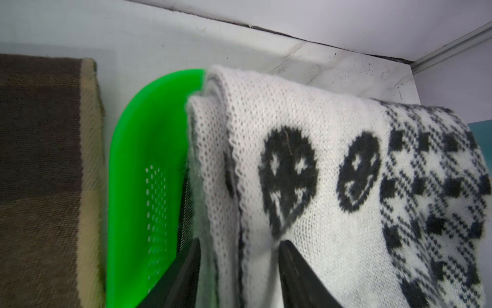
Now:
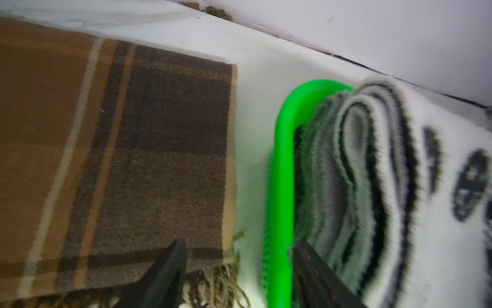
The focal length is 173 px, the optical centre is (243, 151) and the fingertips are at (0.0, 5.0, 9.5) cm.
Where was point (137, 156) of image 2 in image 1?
out of view
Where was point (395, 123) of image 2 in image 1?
[225, 137]
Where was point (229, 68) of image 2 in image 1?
[75, 65]
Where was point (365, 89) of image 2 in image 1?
[207, 85]
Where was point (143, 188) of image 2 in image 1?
out of view
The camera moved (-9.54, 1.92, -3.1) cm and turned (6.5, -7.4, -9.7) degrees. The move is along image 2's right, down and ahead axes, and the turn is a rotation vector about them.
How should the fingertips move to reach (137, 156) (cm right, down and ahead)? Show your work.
Same point in image 1: out of view, so can't triangulate
Depth by eye ≈ 15.9 cm
Right of the camera = (x - centre x) × depth / focal length = (137 - 243) × 15.9 / 173 = -9.7 cm
Down from the camera = (y - centre y) × depth / focal length = (156 - 151) × 15.9 / 173 = 0.5 cm
Offset = (right, down, depth) - fingertips = (-9.7, 0.5, 15.9) - (0.0, 5.0, 9.5) = (-9.7, -4.5, 6.4) cm
Between the fingers? no
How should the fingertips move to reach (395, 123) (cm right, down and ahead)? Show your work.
Same point in image 1: (225, 137)
Lens distortion: small
Corrected for the turn = (225, 137) rotated by (-6.5, 7.4, 9.7) degrees = (248, 156)
Parallax in x = 248 - 395 = -147 px
Pixels from centre = 248 - 243 = 5 px
Depth = (focal length × move right - pixels from centre × move ahead) / parallax = (173 × (-9.54) - 5 × (-3.1)) / (-147) = (-1650.42 - (-15.5)) / (-147) = -1634.92 / (-147) = 11.1 cm
Right of the camera = (x - centre x) × depth / focal length = (395 - 243) × 11.1 / 173 = 9.8 cm
Down from the camera = (y - centre y) × depth / focal length = (123 - 151) × 11.1 / 173 = -1.8 cm
Offset = (right, down, depth) - fingertips = (9.8, -1.8, 11.1) - (0.0, 5.0, 9.5) = (9.8, -6.8, 1.6) cm
Between the fingers? no
